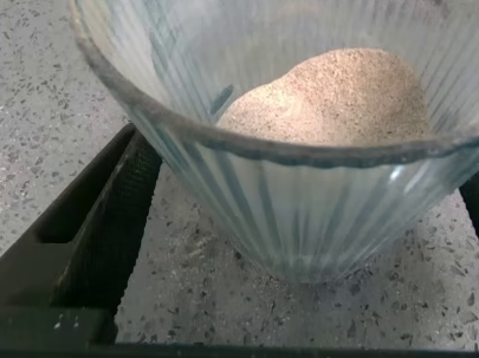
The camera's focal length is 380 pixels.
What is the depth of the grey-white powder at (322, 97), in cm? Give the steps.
Actual size ≈ 6.7 cm
Endpoints: (240, 97), (422, 97)
Size in the image = 422 − 240 = 182 px
Depth = focal length × actual size ÷ size in the image = 380 × 6.7 ÷ 182 = 14.0 cm
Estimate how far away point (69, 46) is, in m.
0.205
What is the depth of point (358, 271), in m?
0.135
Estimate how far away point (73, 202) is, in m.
0.083
